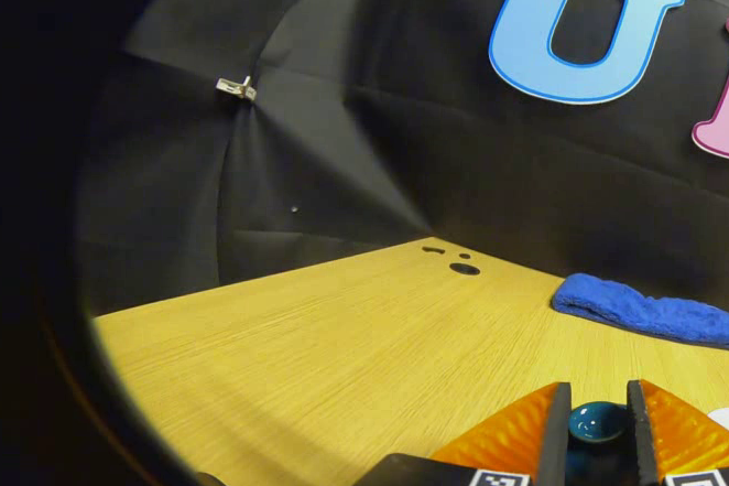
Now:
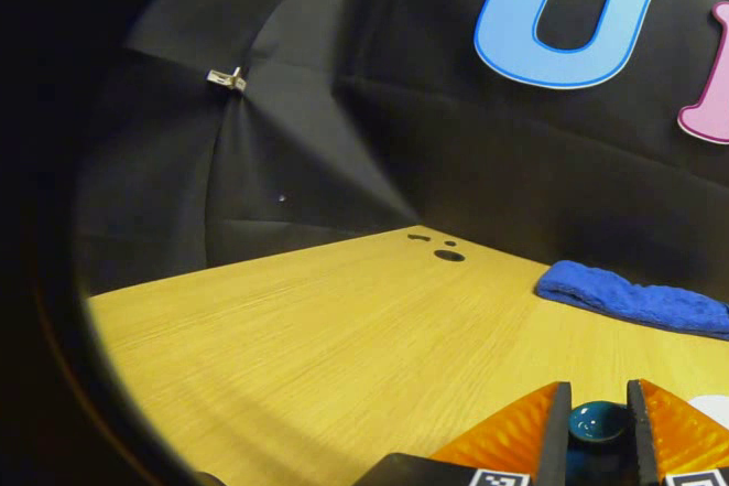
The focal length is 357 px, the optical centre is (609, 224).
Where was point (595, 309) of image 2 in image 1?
[610, 322]
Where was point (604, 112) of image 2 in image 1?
[618, 128]
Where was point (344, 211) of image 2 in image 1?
[357, 221]
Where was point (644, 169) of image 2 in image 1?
[659, 183]
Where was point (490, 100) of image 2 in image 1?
[505, 114]
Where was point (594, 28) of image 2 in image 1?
[609, 42]
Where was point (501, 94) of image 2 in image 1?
[516, 108]
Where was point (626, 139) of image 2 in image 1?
[640, 154]
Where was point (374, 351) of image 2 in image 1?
[403, 370]
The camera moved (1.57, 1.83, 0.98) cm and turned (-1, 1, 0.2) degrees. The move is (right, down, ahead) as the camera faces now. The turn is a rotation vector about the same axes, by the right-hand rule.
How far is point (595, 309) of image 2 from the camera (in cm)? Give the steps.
Match in image 1: (610, 322)
Lens distortion: too large to triangulate
Estimated depth ≈ 53.2 cm
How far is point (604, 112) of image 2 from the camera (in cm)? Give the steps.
Match in image 1: (618, 128)
Lens distortion: too large to triangulate
Estimated depth ≈ 62.2 cm
